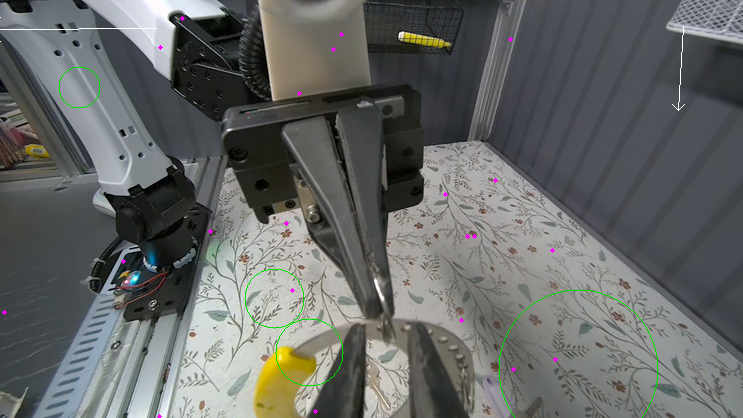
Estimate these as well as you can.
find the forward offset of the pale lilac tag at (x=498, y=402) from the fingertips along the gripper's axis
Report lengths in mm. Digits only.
123
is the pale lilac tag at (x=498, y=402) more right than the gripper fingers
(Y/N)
Y
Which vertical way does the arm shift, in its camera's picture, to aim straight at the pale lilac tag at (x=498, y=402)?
down
